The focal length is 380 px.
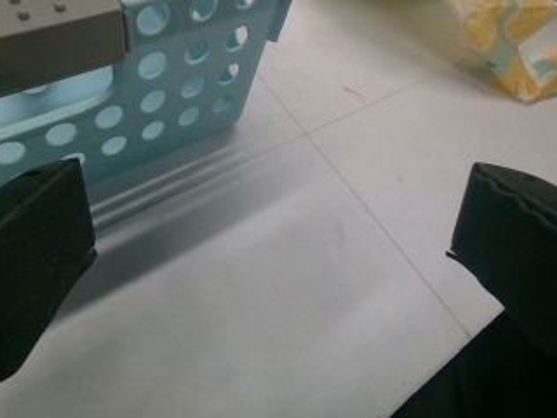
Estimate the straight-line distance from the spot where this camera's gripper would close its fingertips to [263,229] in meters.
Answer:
0.045

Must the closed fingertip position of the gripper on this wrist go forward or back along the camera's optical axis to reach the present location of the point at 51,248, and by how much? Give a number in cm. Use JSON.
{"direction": "back", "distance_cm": 4.0}

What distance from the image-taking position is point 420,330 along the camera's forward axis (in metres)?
0.148

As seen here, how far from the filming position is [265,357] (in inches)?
5.06

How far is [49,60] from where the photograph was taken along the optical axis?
70mm

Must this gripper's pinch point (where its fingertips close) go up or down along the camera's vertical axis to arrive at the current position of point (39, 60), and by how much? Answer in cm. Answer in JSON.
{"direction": "up", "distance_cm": 2.4}

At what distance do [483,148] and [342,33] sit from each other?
10.0 centimetres

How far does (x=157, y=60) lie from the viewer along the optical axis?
10.7 centimetres

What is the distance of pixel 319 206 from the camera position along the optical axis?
0.534 feet

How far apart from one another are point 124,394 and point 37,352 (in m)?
0.030

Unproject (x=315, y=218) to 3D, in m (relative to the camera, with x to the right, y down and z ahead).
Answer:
(0.015, 0.004, 0.159)

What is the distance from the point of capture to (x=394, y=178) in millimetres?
180

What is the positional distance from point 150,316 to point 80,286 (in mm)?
26

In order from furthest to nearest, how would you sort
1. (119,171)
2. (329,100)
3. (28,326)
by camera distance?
(329,100) > (119,171) > (28,326)

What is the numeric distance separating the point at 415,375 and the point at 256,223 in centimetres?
8.0

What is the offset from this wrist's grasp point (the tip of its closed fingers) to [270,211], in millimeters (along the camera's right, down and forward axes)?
(1, 6, 48)

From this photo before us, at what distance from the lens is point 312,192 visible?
0.165m

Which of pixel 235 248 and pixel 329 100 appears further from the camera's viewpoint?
pixel 329 100

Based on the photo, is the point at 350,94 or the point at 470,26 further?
the point at 470,26

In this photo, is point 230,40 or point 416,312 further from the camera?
point 416,312

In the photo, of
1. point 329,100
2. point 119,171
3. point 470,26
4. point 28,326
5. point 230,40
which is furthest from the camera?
point 470,26

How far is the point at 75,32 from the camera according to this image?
0.069 m

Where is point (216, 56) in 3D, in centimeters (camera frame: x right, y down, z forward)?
(-2.0, -4.9, 12.0)

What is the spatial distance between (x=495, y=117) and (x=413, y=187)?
8.1cm

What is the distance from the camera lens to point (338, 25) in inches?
8.87

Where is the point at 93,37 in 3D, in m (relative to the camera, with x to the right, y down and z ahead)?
(-0.037, -0.034, 0.072)

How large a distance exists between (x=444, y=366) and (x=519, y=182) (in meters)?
0.092
